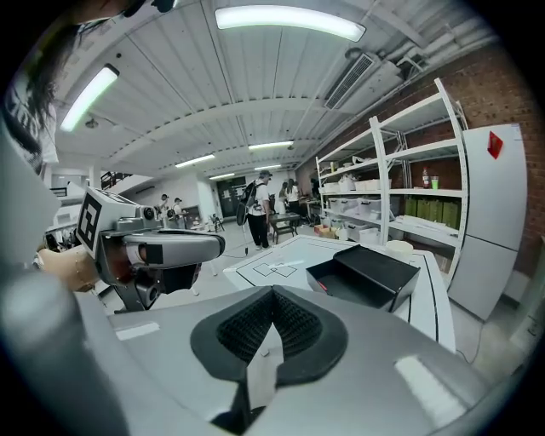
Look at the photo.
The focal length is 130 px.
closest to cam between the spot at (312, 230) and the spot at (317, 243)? The spot at (317, 243).
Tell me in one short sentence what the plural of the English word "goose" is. The plural of "goose" is "geese".
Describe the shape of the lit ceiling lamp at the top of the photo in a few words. Long, narrow and rounded at the ends
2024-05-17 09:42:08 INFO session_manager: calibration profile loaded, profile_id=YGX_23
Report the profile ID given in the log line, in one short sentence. The profile ID is YGX_23.
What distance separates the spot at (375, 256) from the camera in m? 0.37 m.
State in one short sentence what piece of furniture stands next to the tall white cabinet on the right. A white shelving unit stands next to the tall white cabinet.
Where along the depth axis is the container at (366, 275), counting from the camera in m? 0.30 m.
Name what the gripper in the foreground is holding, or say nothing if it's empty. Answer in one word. Nothing
